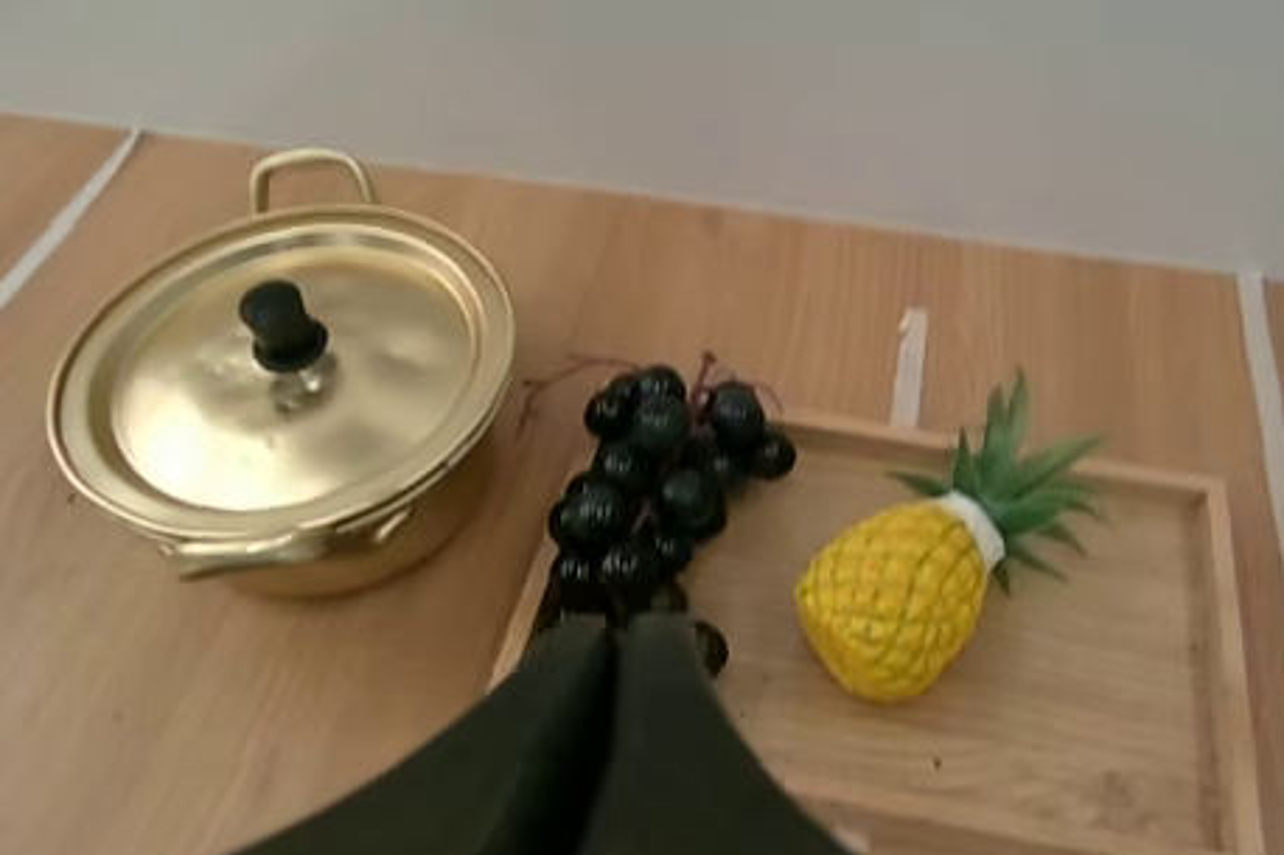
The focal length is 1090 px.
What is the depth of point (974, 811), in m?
0.351
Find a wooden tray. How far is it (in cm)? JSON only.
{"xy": [1080, 749], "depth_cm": 37.9}
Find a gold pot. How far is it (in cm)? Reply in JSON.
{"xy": [281, 402], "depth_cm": 39.6}
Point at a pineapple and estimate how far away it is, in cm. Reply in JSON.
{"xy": [892, 590], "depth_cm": 35.6}
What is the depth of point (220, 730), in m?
0.390
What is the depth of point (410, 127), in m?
0.584
